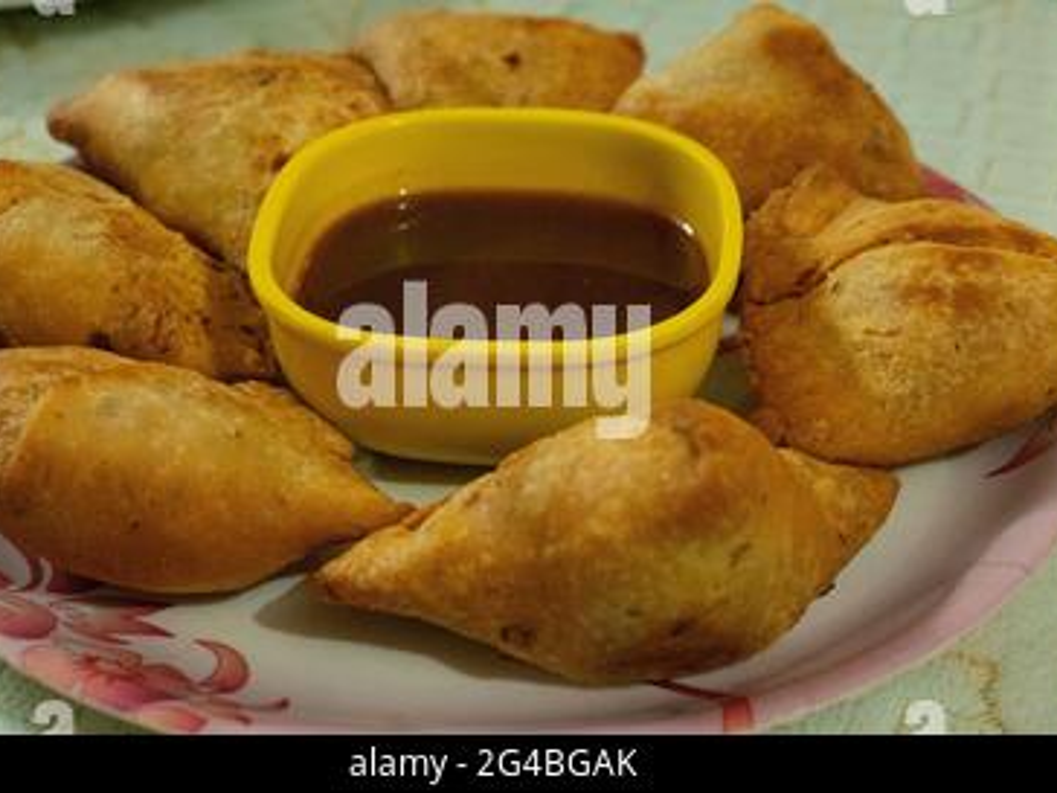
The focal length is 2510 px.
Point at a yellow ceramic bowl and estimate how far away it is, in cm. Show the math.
Location: (483, 169)
Endpoints: (262, 303), (739, 222)
Span in pixels = sqrt((739 - 262)^2 + (303 - 222)^2) = 484 px
Real span ≈ 9.9 cm
Distance from the camera = focal length * real span / span in pixels = 2510 * 9.9 / 484 = 51.3 cm
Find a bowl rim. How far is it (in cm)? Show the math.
Location: (498, 347)
Endpoints: (254, 242), (741, 242)
Span in pixels = 741 - 254 = 487 px
Real span ≈ 9.3 cm
Distance from the camera = focal length * real span / span in pixels = 2510 * 9.3 / 487 = 47.9 cm
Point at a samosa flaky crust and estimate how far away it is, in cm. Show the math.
Location: (628, 547)
Endpoints: (320, 588), (890, 506)
Span in pixels = sqrt((890 - 320)^2 + (588 - 506)^2) = 576 px
Real span ≈ 9.7 cm
Distance from the camera = focal length * real span / span in pixels = 2510 * 9.7 / 576 = 42.3 cm
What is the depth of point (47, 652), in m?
0.425
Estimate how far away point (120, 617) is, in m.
0.449
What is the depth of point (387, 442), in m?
0.484
